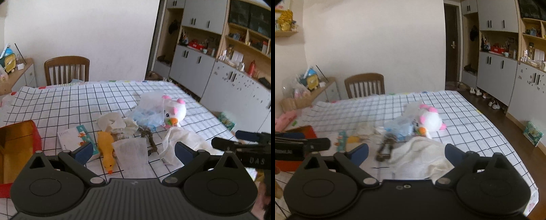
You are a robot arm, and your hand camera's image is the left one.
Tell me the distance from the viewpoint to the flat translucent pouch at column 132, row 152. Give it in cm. Estimated at 27.8 cm.
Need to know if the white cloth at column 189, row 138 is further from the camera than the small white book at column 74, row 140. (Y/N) Y
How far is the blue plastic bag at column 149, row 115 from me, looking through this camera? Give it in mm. Maybe 431 mm.
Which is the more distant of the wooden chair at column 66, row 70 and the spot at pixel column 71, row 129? I'd go with the wooden chair at column 66, row 70.
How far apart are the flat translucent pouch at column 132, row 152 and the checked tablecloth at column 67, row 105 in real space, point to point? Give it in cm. About 32.8 cm, straight-line.
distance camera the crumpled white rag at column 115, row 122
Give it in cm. 34.9 cm, roughly.
